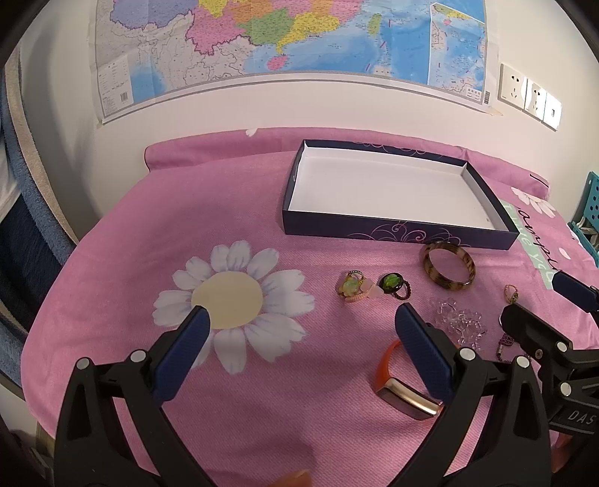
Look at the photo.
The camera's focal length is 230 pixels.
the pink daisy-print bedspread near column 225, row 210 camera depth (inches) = 10.8
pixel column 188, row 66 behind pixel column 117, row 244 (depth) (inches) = 3.2
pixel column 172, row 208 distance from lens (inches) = 11.2
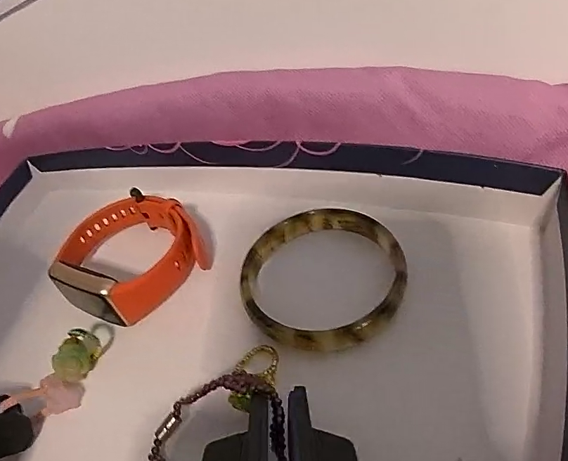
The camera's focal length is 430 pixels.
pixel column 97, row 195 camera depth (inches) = 9.3
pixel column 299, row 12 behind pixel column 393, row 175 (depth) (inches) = 1.9
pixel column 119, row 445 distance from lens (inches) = 5.1
